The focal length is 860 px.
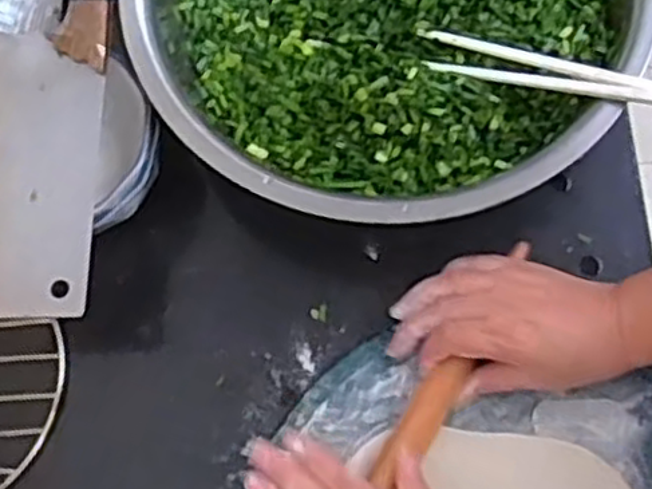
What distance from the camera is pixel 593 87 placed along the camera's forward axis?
1.661 feet

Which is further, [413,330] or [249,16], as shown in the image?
[249,16]

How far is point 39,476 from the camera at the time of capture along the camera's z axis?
0.590 metres

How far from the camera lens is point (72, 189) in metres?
0.534

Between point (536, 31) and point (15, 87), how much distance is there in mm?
333

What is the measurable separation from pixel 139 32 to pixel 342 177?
157 millimetres

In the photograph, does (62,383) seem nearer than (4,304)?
No

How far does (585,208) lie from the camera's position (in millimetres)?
591

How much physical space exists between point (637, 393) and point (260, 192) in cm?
27.1

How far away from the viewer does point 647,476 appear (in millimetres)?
540

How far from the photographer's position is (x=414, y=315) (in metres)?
0.540

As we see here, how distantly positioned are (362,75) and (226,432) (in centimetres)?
24.7

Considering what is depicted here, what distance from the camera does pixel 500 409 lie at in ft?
1.828

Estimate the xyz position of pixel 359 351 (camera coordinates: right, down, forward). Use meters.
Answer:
(0.023, 0.069, 0.577)

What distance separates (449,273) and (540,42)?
0.532 feet

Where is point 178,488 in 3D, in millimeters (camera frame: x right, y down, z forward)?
(-93, 154, 581)

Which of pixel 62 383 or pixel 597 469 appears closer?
pixel 597 469

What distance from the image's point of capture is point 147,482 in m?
0.586

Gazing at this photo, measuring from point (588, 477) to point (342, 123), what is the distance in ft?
0.890

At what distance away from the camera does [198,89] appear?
0.586m

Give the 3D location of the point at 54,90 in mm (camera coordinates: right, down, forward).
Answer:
(-168, -96, 543)
